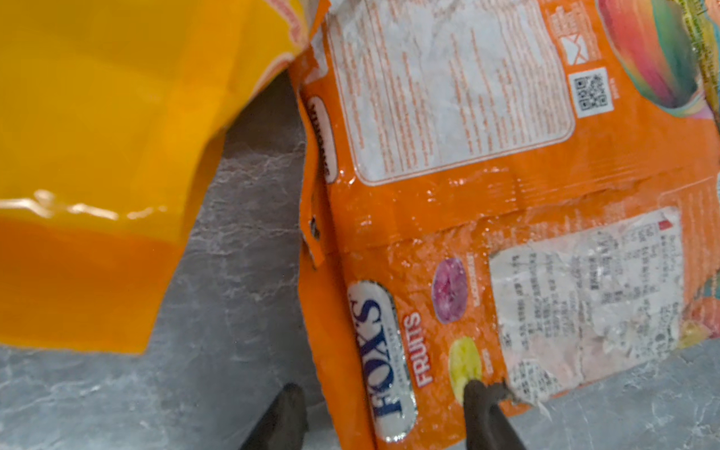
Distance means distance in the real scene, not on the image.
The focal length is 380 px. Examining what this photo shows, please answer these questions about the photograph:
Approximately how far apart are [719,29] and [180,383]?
8.23 inches

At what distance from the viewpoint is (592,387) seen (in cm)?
14.9

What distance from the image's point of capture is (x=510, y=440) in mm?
75

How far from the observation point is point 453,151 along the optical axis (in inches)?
3.94

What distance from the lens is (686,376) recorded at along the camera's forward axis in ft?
0.528

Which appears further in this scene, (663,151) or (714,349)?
(714,349)

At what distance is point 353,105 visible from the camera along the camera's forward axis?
0.099 meters

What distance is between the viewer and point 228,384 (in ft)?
0.384

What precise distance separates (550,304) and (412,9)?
8.9cm

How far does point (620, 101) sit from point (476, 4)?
0.158 ft

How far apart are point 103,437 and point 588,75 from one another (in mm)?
159

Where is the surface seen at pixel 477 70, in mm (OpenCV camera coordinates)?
(32, -39, 100)

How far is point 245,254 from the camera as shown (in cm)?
11.6

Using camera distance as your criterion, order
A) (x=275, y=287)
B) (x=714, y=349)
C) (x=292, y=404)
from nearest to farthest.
1. (x=292, y=404)
2. (x=275, y=287)
3. (x=714, y=349)

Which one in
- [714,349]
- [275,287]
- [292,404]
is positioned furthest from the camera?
[714,349]

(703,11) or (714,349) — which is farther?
(714,349)

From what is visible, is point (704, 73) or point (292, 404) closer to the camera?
point (292, 404)

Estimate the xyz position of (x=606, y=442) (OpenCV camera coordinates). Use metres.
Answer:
(0.095, 0.078, 0.151)

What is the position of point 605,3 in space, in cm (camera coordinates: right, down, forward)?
(7.2, -6.0, 10.3)

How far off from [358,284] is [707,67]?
0.476 ft

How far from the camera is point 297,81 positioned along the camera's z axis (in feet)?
0.338

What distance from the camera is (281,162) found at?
0.386 ft

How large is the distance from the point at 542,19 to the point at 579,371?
0.100 metres
